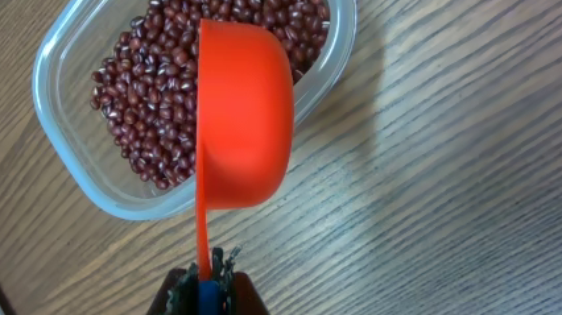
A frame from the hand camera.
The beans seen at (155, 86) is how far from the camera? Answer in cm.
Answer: About 22.2 cm
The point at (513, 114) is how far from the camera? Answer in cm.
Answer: About 22.2 cm
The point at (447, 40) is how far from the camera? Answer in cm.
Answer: About 22.6 cm
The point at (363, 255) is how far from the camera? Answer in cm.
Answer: About 24.6 cm
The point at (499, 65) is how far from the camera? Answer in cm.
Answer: About 22.1 cm
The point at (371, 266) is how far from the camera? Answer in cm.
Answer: About 24.6 cm
